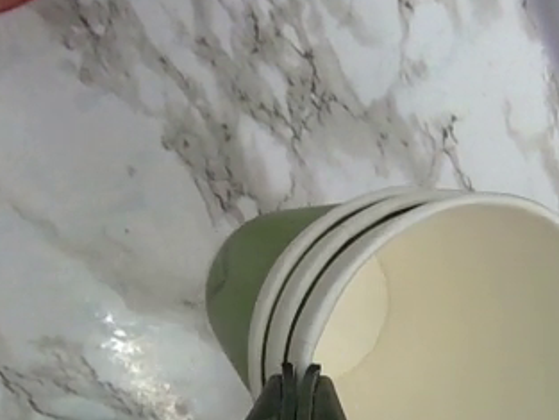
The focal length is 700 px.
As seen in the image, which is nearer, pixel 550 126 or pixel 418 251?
pixel 418 251

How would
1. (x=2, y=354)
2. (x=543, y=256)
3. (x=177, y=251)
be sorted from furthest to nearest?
(x=177, y=251) > (x=2, y=354) > (x=543, y=256)

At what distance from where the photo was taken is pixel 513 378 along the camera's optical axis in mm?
193

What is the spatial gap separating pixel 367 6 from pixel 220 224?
0.14 m

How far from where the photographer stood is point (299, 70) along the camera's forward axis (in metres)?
0.37

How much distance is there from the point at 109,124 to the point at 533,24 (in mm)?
255

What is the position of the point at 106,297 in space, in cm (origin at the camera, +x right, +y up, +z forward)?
(-8.1, -4.2, 33.5)

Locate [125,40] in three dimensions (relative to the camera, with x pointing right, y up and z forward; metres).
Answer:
(-0.070, 0.077, 0.342)

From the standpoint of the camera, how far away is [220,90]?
357 mm

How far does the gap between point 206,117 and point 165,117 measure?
0.02 metres

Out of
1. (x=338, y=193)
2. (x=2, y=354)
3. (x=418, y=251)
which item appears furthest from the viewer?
(x=338, y=193)

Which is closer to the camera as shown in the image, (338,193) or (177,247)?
(177,247)

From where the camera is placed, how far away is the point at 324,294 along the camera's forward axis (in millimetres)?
146

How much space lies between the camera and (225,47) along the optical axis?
358 mm

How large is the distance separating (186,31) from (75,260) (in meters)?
0.12

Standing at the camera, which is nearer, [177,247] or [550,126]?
[177,247]

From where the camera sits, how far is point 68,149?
0.33m

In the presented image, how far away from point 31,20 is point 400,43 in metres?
0.19

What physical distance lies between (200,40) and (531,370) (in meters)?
0.23

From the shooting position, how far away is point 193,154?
1.152ft

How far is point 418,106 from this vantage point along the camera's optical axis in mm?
395

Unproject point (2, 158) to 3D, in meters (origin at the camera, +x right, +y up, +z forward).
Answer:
(-0.121, 0.022, 0.323)

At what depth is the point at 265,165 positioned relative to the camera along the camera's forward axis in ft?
1.19
